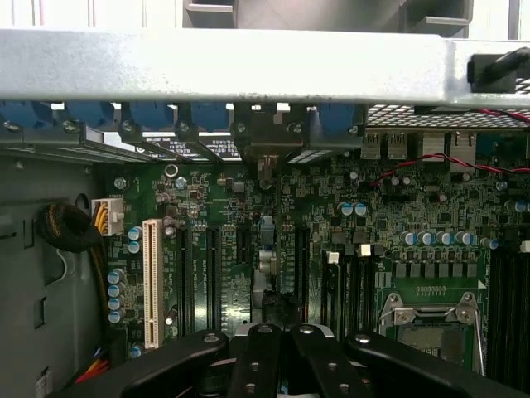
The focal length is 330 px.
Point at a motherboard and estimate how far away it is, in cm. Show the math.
Pixel: (387, 254)
Opposite edges: (107, 248), (490, 266)
Apparent span = sqrt((490 - 107)**2 + (266 - 248)**2) = 383 px
Real span ~ 27.4 cm
Depth = focal length * real span / apparent span = 330 * 27.4 / 383 = 23.6 cm
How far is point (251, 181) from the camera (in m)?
0.23
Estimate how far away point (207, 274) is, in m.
0.23
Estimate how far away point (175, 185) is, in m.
0.23
